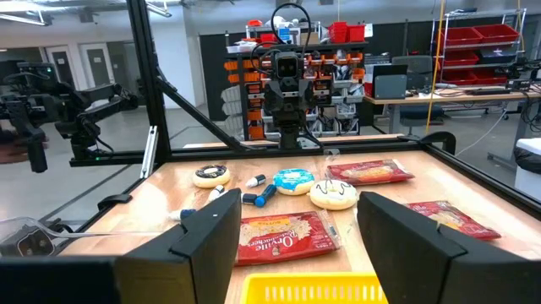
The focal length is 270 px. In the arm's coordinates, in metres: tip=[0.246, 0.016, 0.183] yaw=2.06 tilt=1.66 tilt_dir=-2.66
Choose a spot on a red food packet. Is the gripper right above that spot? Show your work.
Red food packet: pixel (438, 209)
Going straight down, the gripper lands: below the picture
Gap right in the picture ≈ 0.239 m
Gap up in the picture ≈ 0.286 m
Picture right, in the arm's axes = (cos(yaw), sin(yaw)) = (cos(2.06), sin(2.06)) = (-0.470, 0.883)
Picture up, in the arm's axes = (-sin(yaw), cos(yaw)) = (-0.883, -0.470)
Move = gap right · picture right + gap up · picture up = 0.239 · (-0.470, 0.883) + 0.286 · (-0.883, -0.470) = (-0.365, 0.077) m
Goal = tip + move = (0.246, 0.016) + (-0.365, 0.077) = (-0.119, 0.093) m
Distance to move = √((-0.365)² + 0.077²) = 0.373 m
Lined up (within 0.02 m)? 0.373 ≥ 0.02, so no
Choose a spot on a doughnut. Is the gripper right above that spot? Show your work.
Doughnut: pixel (293, 180)
Going straight down, the gripper lands: below the picture
Gap right in the picture ≈ 0.021 m
Gap up in the picture ≈ 0.408 m
Picture right, in the arm's axes = (cos(yaw), sin(yaw)) = (cos(2.06), sin(2.06)) = (-0.470, 0.883)
Picture up, in the arm's axes = (-sin(yaw), cos(yaw)) = (-0.883, -0.470)
Move = gap right · picture right + gap up · picture up = 0.021 · (-0.470, 0.883) + 0.408 · (-0.883, -0.470) = (-0.370, -0.173) m
Goal = tip + move = (0.246, 0.016) + (-0.370, -0.173) = (-0.124, -0.157) m
Distance to move = √((-0.370)² + (-0.173)²) = 0.408 m
Lined up (within 0.02 m)? 0.408 ≥ 0.02, so no
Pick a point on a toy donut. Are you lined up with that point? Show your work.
Toy donut: pixel (333, 194)
Going straight down, the gripper lands: below the picture
Gap right in the picture ≈ 0.087 m
Gap up in the picture ≈ 0.347 m
Picture right, in the arm's axes = (cos(yaw), sin(yaw)) = (cos(2.06), sin(2.06)) = (-0.470, 0.883)
Picture up, in the arm's axes = (-sin(yaw), cos(yaw)) = (-0.883, -0.470)
Move = gap right · picture right + gap up · picture up = 0.087 · (-0.470, 0.883) + 0.347 · (-0.883, -0.470) = (-0.347, -0.086) m
Goal = tip + move = (0.246, 0.016) + (-0.347, -0.086) = (-0.101, -0.070) m
Distance to move = √((-0.347)² + (-0.086)²) = 0.357 m
Lined up (within 0.02 m)? 0.357 ≥ 0.02, so no
